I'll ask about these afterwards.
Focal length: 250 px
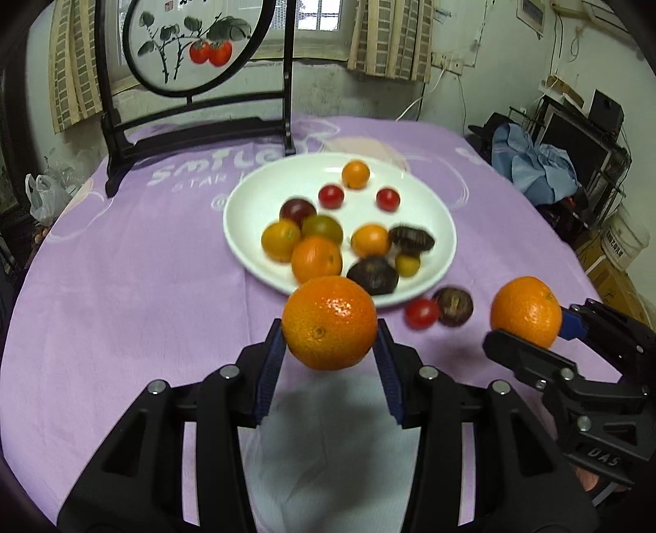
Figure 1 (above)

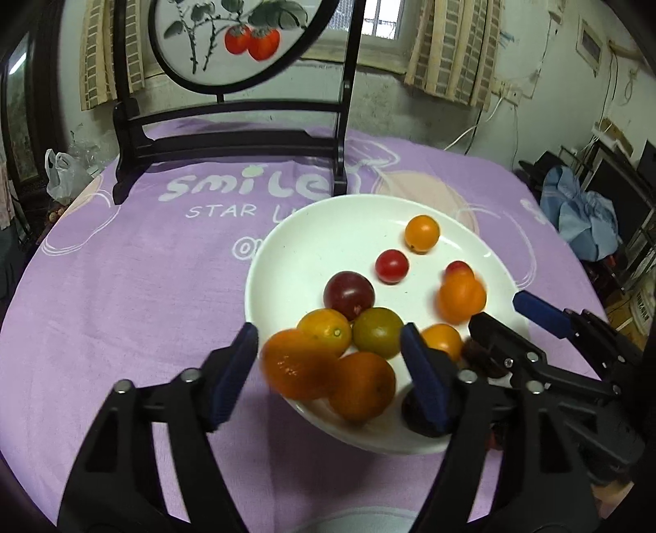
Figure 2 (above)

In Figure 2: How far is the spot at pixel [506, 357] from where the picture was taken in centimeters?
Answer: roughly 9.8 cm
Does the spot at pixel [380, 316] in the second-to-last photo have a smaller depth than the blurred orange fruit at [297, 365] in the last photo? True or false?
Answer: false
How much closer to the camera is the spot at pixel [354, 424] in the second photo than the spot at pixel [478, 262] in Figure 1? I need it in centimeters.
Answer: 13.5 cm
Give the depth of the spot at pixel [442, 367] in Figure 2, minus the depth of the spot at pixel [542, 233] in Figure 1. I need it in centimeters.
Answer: -24.1 cm
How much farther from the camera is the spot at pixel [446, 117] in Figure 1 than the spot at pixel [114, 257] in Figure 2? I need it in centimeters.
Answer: 81.2 cm
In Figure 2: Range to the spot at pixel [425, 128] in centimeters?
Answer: roughly 88.2 cm
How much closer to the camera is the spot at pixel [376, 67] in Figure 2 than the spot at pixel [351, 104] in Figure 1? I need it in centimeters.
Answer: 24.6 cm
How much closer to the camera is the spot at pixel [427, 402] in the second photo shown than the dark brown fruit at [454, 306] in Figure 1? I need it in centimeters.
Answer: 13.2 cm
